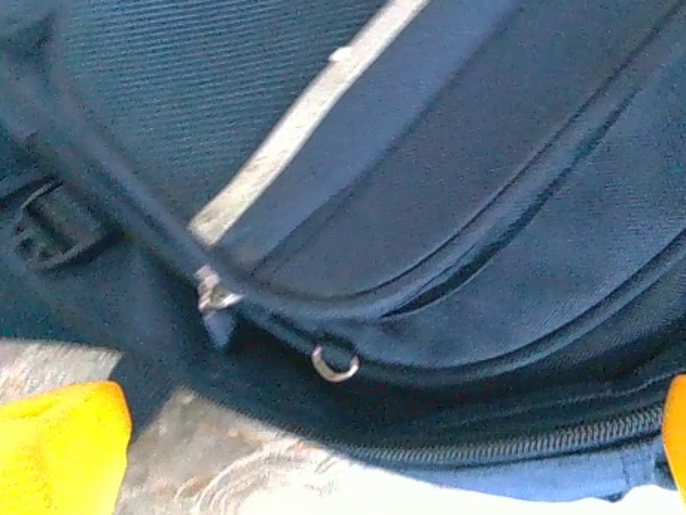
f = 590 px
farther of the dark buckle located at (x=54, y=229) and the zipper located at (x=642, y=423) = The dark buckle.
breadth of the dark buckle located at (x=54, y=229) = 1.1 inches.
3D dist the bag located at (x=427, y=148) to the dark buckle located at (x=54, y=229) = 5.9 inches.
